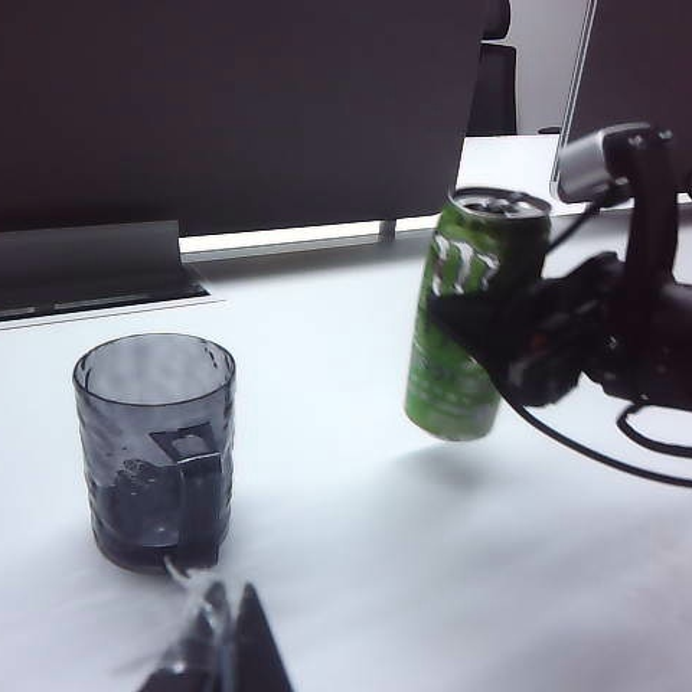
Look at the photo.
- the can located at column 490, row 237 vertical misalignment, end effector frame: down 32 mm
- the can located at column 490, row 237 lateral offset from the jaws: right 106 mm
